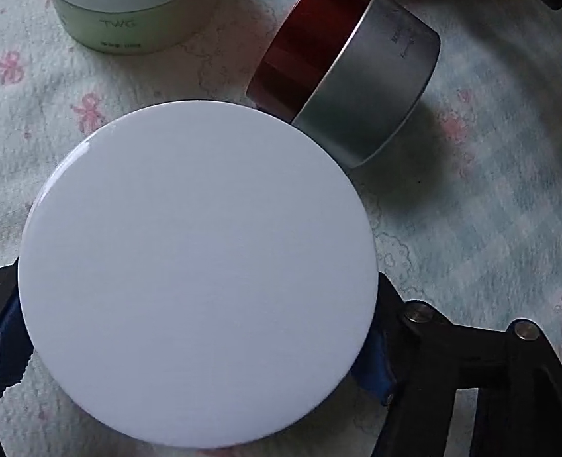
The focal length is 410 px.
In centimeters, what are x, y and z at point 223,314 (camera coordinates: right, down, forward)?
(-1.0, 1.6, 7.2)

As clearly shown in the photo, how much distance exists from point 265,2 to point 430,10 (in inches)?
2.90

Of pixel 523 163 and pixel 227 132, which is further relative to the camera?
pixel 523 163

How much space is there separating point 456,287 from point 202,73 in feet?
0.363

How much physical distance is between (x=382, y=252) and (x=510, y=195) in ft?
0.198

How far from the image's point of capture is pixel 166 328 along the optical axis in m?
0.070

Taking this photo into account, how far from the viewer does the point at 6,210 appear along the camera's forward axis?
0.338ft

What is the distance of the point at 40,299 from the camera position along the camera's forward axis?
0.216ft

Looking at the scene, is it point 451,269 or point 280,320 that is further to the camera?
point 451,269

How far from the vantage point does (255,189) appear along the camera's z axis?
0.250 ft

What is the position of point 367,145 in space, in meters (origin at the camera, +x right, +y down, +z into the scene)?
(0.022, -0.020, 0.100)

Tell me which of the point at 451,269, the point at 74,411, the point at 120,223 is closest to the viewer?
the point at 120,223

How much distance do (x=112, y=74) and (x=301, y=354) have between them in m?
0.101

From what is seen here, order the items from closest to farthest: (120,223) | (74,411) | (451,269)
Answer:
1. (120,223)
2. (74,411)
3. (451,269)

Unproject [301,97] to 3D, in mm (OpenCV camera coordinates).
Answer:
(5, -31, 94)

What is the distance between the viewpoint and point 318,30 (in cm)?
8.6

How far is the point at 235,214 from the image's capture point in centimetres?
7.5

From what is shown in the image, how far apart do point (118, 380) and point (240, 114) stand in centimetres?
5.6

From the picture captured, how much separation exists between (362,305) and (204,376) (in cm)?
3.2

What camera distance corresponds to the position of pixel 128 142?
0.236 feet

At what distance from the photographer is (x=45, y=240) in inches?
2.65

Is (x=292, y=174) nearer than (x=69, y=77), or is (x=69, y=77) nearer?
(x=292, y=174)

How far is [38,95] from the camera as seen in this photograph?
0.358ft
